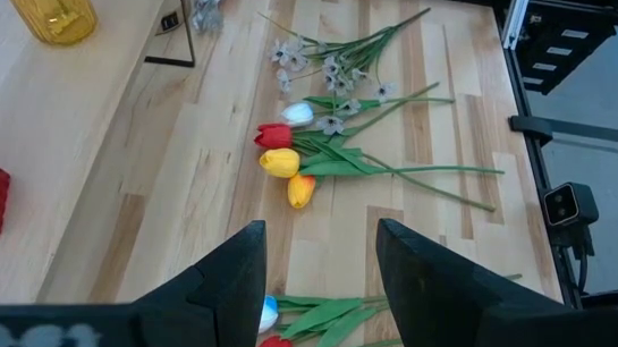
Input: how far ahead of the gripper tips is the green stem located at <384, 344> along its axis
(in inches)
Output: ~8.0 in
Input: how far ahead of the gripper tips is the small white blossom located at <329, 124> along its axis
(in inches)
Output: ~15.0 in
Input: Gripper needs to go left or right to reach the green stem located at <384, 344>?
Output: right
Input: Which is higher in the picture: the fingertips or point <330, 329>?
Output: the fingertips
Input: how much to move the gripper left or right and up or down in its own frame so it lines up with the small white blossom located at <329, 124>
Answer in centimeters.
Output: 3.7 cm to the right, 5.0 cm down
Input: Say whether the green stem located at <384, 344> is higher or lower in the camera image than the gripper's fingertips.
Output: lower
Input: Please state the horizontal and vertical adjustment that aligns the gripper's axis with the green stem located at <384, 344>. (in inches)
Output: 3.4 in to the right, 9.6 in down
